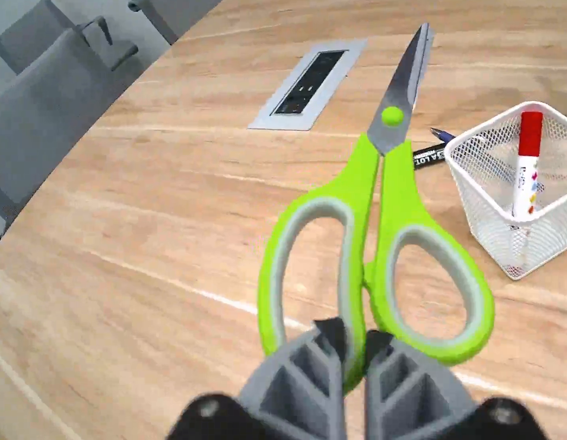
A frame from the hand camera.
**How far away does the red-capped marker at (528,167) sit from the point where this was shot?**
0.275 meters

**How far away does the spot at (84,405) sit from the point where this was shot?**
0.420 meters

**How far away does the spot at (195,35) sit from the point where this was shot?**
1.050 meters

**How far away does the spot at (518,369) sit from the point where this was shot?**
0.260 meters

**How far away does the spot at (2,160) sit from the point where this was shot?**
0.952 meters

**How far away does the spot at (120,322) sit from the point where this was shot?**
0.473 meters

